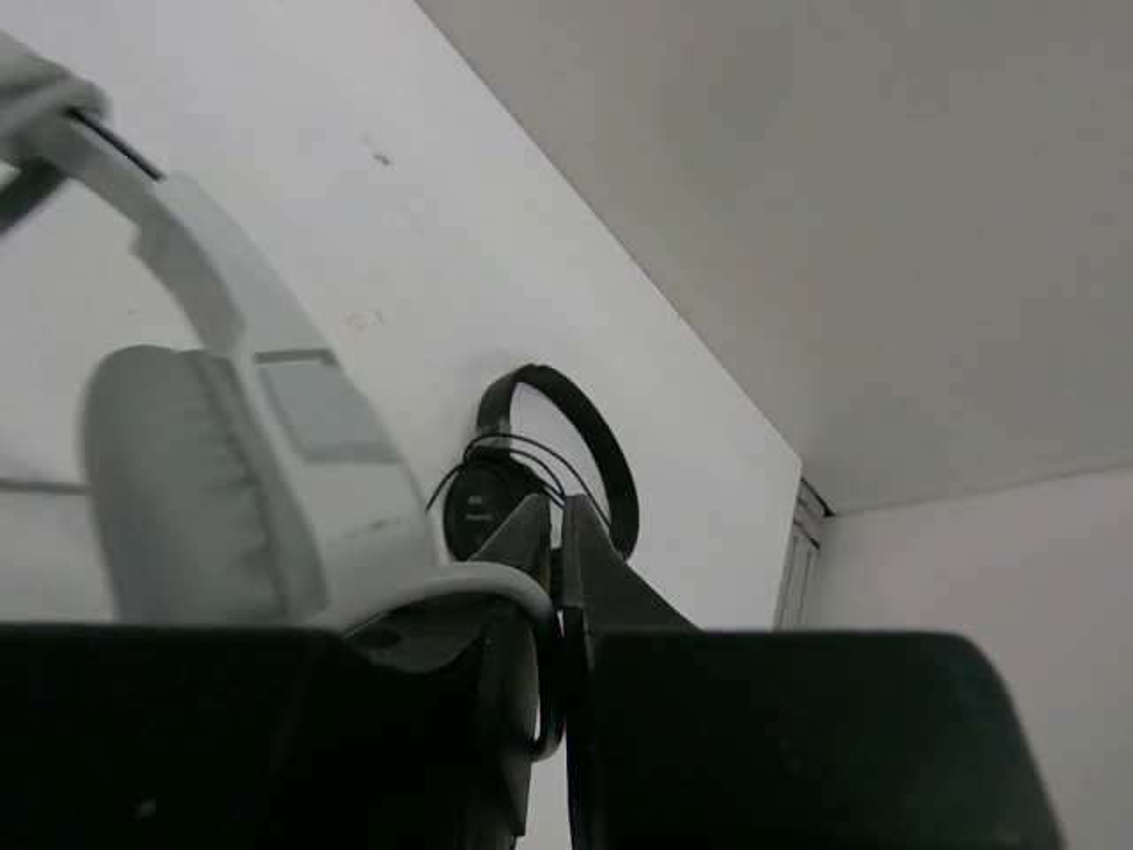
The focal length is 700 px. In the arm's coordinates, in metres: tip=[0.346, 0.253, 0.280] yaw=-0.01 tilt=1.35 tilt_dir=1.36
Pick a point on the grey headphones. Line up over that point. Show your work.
Grey headphones: pixel (250, 479)
Going straight down, the gripper lands at: (218, 621)
Gap right in the picture: about -0.061 m (as if seen from straight overhead; perspective puts the point's pixel right of the landing spot)
Gap up in the picture: about -0.006 m (as if seen from straight overhead; perspective puts the point's pixel above the landing spot)
Picture right, in the arm's axes = (cos(yaw), sin(yaw)) = (cos(-0.01), sin(-0.01)) = (1.000, -0.010)
Picture up, in the arm's axes = (-sin(yaw), cos(yaw)) = (0.010, 1.000)
Move = gap right * picture right + gap up * picture up = -0.061 * (1.000, -0.010) + (-0.006) * (0.010, 1.000) = (-0.061, -0.005) m
Target = tip + move = (0.346, 0.253) + (-0.061, -0.005) = (0.285, 0.248) m
Length of the move = sqrt((-0.061)^2 + (-0.005)^2) = 0.061 m
Lined up before moving (within 0.02 m)? 0.061 >= 0.02, so no
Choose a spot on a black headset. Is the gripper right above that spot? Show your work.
Black headset: pixel (489, 479)
Going straight down, the gripper lands at: (218, 621)
Gap right in the picture: about 0.125 m
Gap up in the picture: about 0.090 m
Picture right, in the arm's axes = (cos(yaw), sin(yaw)) = (cos(-0.01), sin(-0.01)) = (1.000, -0.010)
Picture up, in the arm's axes = (-sin(yaw), cos(yaw)) = (0.010, 1.000)
Move = gap right * picture right + gap up * picture up = 0.125 * (1.000, -0.010) + 0.090 * (0.010, 1.000) = (0.126, 0.089) m
Target = tip + move = (0.346, 0.253) + (0.126, 0.089) = (0.472, 0.342) m
Length of the move = sqrt(0.126^2 + 0.089^2) = 0.154 m
Lined up (within 0.02 m)? 0.154 >= 0.02, so no
